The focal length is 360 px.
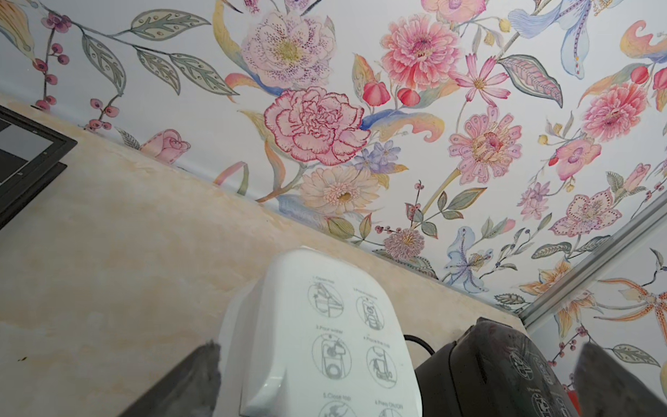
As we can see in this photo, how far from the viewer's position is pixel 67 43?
0.49 meters

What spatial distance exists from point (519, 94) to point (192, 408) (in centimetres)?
61.3

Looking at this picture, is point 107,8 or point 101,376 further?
point 107,8

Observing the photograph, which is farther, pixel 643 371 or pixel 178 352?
pixel 643 371

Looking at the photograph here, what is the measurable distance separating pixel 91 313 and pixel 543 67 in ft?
2.12

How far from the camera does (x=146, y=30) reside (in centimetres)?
48.0

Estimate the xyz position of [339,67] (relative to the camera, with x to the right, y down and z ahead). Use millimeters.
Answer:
(12, -192, 513)

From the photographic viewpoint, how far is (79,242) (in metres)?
0.43

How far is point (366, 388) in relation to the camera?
0.630 ft

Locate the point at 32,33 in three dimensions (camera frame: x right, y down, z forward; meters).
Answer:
(-0.349, -0.198, 0.481)

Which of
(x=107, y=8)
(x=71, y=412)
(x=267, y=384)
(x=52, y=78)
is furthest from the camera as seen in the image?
(x=52, y=78)

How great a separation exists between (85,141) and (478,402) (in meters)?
0.52

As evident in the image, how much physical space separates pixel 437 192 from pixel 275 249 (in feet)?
1.00

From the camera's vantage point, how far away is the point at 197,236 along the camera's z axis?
1.683ft

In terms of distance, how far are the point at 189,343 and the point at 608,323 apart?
0.87 m

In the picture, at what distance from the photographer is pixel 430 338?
0.65m

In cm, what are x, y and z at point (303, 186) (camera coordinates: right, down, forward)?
(-4.5, -3.8, 63.8)

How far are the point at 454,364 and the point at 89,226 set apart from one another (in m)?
0.39

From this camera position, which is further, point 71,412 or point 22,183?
point 22,183

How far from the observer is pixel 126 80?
1.700ft

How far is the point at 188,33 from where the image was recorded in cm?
48.3

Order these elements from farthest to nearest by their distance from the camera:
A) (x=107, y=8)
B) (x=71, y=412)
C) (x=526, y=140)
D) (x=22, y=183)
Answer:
(x=526, y=140) > (x=107, y=8) > (x=22, y=183) > (x=71, y=412)

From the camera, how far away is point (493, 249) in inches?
30.84
